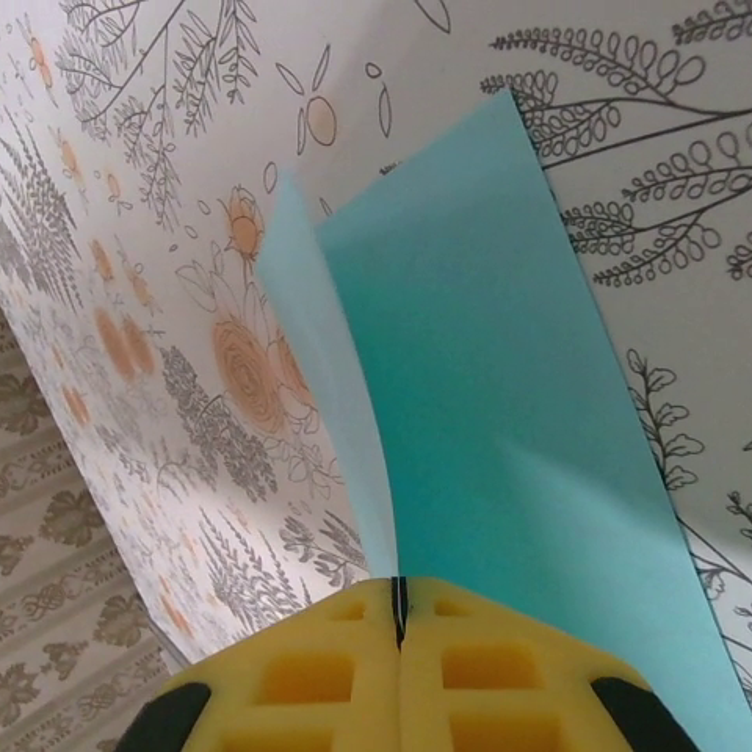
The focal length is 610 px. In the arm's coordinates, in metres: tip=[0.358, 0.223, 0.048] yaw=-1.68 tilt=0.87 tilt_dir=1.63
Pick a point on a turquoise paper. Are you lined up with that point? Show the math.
Turquoise paper: pixel (531, 500)
Spot straight below the gripper: (540, 500)
Gap right in the image: about -0.002 m
Gap up in the image: about -0.001 m
Image right, in the arm's axes = (cos(yaw), sin(yaw)) = (cos(-1.68), sin(-1.68)) = (-0.109, -0.994)
Image up, in the arm's axes = (-sin(yaw), cos(yaw)) = (0.994, -0.109)
Move = gap right * image right + gap up * image up = -0.002 * (-0.109, -0.994) + (-0.001) * (0.994, -0.109) = (-0.001, 0.002) m
Target = tip + move = (0.358, 0.223) + (-0.001, 0.002) = (0.357, 0.225) m
Distance to move = sqrt((-0.001)^2 + 0.002^2) = 0.002 m
Lined up (within 0.02 m)? 0.002 < 0.02, so yes
